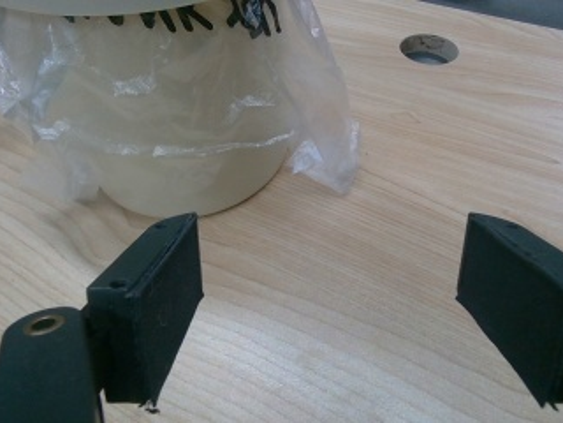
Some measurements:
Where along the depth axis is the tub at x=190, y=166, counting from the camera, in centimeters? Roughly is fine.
Approximately 17 centimeters.
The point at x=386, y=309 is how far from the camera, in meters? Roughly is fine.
Approximately 0.18 meters.
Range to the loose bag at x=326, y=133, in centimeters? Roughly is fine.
Approximately 21 centimeters.
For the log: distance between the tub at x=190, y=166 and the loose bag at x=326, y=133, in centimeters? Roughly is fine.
Approximately 8 centimeters.
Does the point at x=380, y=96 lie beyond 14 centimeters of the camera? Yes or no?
Yes.
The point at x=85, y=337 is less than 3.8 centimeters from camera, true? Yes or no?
No.
